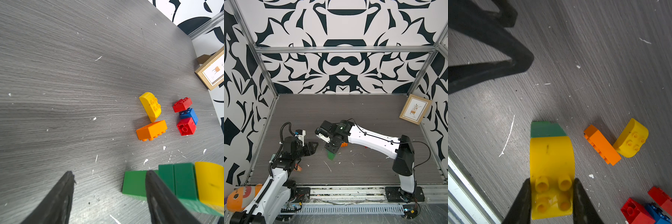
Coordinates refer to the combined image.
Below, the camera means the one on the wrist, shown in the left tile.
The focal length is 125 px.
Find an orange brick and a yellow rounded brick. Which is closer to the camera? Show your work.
Orange brick: pixel (151, 130), depth ≈ 23.2 cm
Yellow rounded brick: pixel (151, 106), depth ≈ 27.4 cm
Depths: 23.2 < 27.4
Closer to the camera: orange brick
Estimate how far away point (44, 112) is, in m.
0.164
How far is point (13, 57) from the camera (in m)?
0.161
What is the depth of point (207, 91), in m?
0.630
